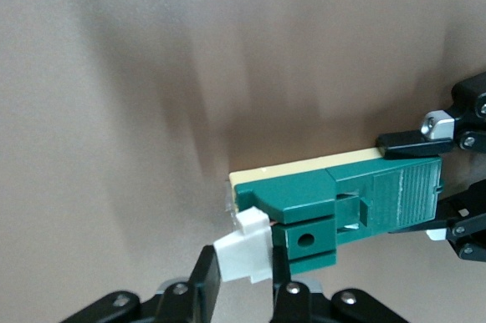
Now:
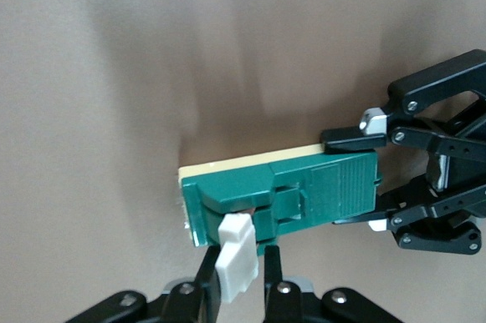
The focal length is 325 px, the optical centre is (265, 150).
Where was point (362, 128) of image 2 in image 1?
[425, 132]
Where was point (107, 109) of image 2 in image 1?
[159, 112]
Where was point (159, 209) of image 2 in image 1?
[207, 216]
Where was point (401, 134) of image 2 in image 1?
[471, 139]
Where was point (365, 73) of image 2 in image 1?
[426, 72]
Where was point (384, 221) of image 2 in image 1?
[443, 230]
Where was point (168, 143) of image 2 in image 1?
[220, 147]
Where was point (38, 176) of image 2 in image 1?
[86, 182]
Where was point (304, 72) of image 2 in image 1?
[363, 72]
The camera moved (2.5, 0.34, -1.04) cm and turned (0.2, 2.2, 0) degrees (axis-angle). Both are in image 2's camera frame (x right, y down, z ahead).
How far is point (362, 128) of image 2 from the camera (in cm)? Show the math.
In image 1: (425, 132)
Lens distortion: small
Corrected for the turn = (425, 132) rotated by (-0.2, -2.2, 0) degrees = (410, 133)
Parallax in x = 410 - 362 = 48 px
Pixels from centre = 410 - 265 = 145 px
Depth = (focal length * move right - pixels from centre * move ahead) / parallax = (325 * 2.5 - 145 * (-1.04)) / 48 = (812.5 - (-150.8)) / 48 = 963.3 / 48 = 20.1 cm
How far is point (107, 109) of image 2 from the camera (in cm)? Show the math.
In image 1: (159, 112)
Lens distortion: small
Corrected for the turn = (159, 112) rotated by (-0.2, -2.2, 0) degrees = (145, 113)
Parallax in x = 145 - 107 = 38 px
Pixels from centre = 145 - 265 = -120 px
Depth = (focal length * move right - pixels from centre * move ahead) / parallax = (325 * 2.5 - (-120) * (-1.04)) / 38 = (812.5 - 124.8) / 38 = 687.7 / 38 = 18.1 cm
